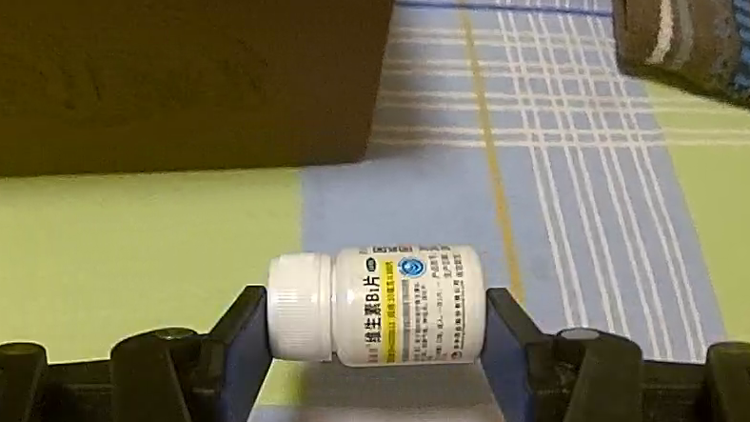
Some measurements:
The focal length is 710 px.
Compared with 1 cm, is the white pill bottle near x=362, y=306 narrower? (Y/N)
N
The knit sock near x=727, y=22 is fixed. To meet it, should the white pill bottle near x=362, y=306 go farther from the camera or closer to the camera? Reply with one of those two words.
farther
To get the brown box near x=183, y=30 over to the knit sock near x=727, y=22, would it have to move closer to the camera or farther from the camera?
farther
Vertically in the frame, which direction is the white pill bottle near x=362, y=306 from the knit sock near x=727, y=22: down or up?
down
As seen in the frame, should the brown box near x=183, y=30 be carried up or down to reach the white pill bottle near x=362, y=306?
down
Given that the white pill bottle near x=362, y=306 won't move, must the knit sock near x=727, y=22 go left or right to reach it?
left
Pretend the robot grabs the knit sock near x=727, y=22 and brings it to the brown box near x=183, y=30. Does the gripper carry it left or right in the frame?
left
